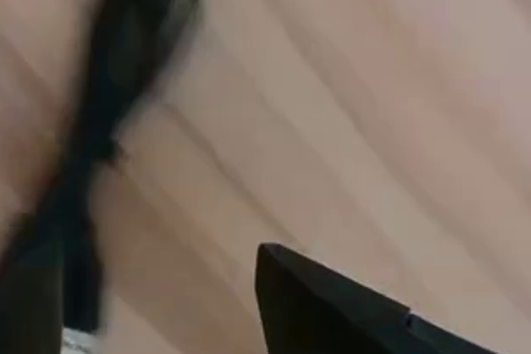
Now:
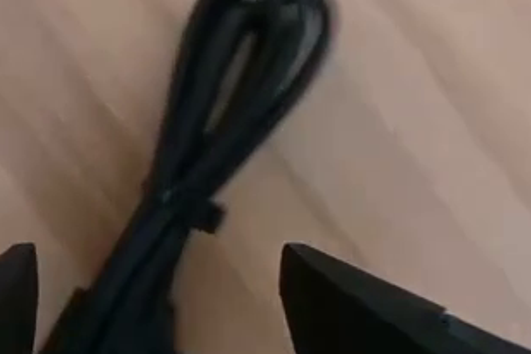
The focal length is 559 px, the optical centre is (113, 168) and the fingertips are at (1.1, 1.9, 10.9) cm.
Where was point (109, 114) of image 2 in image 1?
[26, 67]
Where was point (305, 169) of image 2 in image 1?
[192, 115]
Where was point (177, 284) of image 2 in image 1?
[93, 206]
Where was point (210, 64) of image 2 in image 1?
[118, 45]
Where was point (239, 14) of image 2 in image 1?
[135, 7]
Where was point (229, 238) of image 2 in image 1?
[133, 169]
